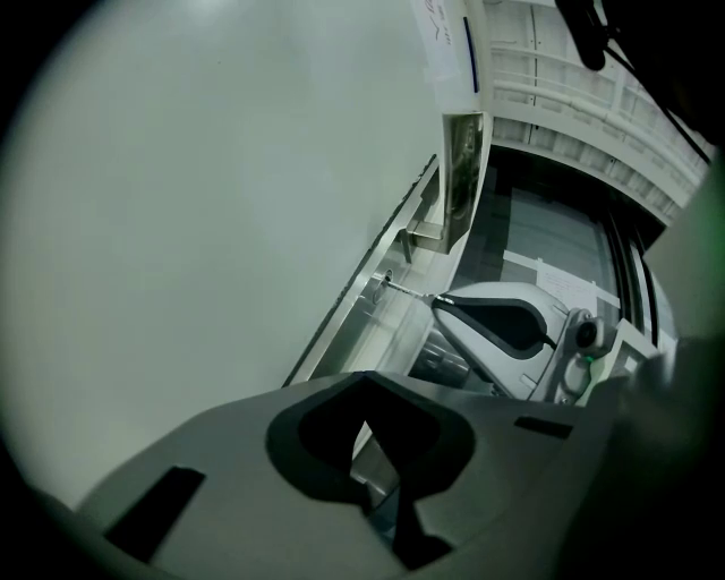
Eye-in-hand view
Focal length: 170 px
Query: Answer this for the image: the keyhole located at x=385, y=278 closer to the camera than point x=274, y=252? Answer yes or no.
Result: No
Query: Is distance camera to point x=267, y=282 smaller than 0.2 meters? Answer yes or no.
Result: Yes
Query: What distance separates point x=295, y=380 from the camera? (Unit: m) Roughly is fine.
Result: 0.12 meters
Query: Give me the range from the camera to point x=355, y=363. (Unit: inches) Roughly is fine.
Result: 8 inches
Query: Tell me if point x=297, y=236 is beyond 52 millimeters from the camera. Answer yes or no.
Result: Yes
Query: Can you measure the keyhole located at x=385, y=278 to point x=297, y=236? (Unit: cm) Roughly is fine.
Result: 11 centimeters
